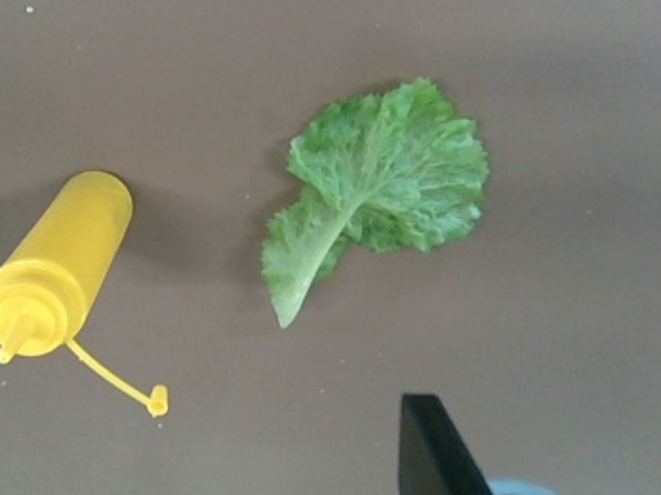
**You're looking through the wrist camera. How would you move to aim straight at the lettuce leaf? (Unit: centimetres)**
right 10.5 cm, up 1.2 cm

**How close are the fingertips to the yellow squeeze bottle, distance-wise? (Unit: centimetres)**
18.2 cm

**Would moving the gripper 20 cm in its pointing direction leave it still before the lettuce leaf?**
yes

